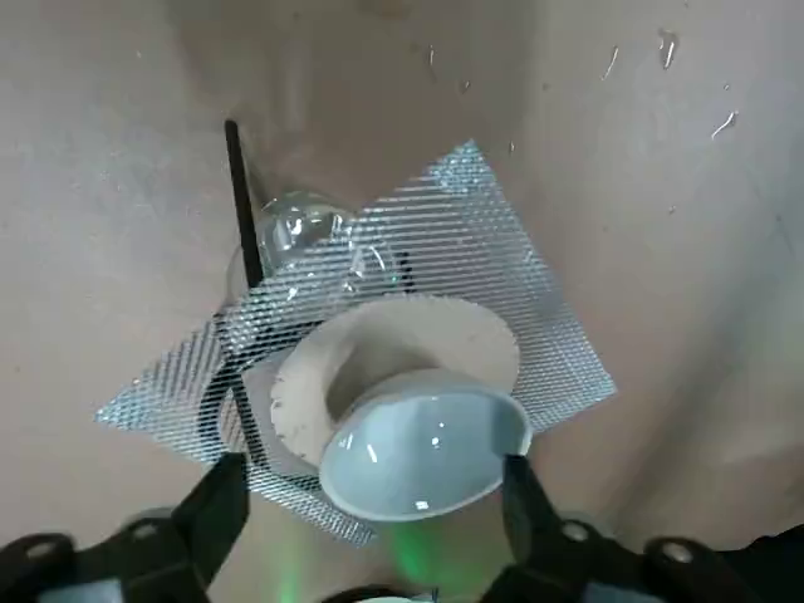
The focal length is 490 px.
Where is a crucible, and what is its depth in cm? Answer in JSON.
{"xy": [421, 452], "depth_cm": 14.7}
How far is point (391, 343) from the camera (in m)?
0.148
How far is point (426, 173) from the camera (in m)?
0.116
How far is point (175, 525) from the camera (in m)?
0.106
